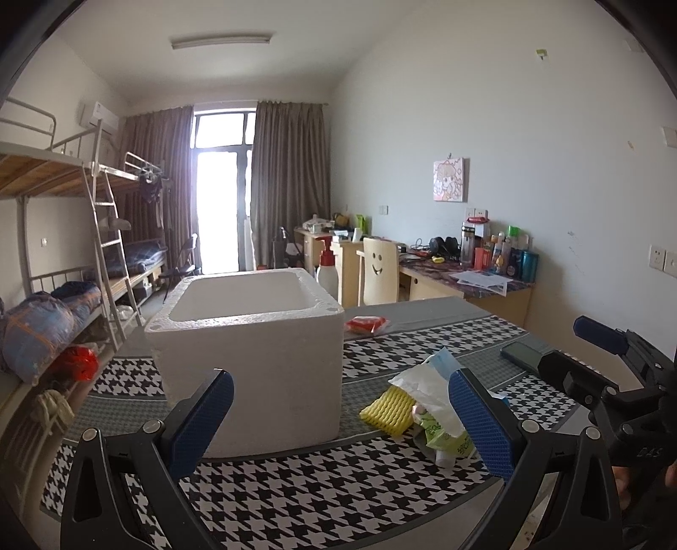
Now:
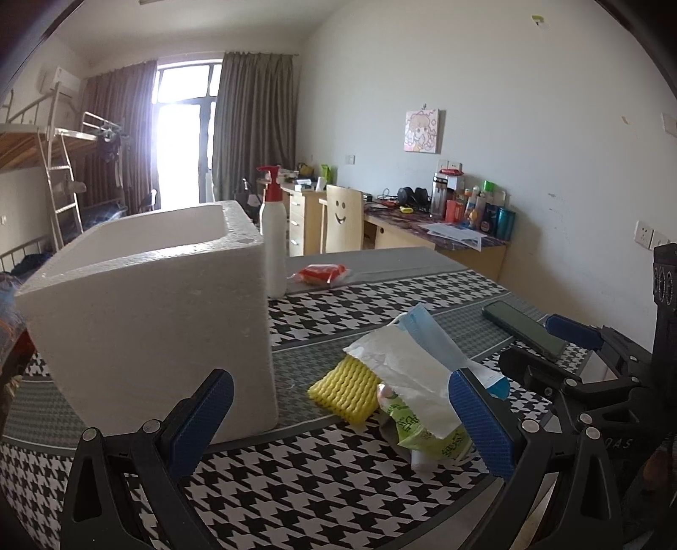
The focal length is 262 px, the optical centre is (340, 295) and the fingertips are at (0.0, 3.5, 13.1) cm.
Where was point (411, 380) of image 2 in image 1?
[435, 399]
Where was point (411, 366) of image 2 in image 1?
[436, 390]
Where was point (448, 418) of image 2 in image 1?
[458, 421]
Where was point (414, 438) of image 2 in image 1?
[437, 439]
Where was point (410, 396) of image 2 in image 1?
[434, 409]
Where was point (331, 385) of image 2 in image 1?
[378, 408]
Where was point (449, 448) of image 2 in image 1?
[462, 447]
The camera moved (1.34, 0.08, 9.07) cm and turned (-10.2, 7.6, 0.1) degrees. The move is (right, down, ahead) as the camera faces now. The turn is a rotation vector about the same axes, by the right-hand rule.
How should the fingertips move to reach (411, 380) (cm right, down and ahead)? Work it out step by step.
Match in image 1: (435, 399)
Lens distortion: too large to triangulate
Depth ≈ 17.7 cm
Right of the camera ≈ 5.1 cm
Down from the camera ≈ 6.2 cm
Offset = (right, down, depth) - fingertips = (5.1, 6.2, 17.7) - (0.0, 3.5, 13.1) = (5.1, 2.7, 4.6) cm
Between the fingers? no
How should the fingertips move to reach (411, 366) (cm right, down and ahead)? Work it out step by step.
Match in image 1: (436, 390)
Lens distortion: too large to triangulate
Depth ≈ 18.9 cm
Right of the camera ≈ 5.4 cm
Down from the camera ≈ 5.4 cm
Offset = (right, down, depth) - fingertips = (5.4, 5.4, 18.9) - (0.0, 3.5, 13.1) = (5.4, 1.9, 5.8) cm
Between the fingers? no
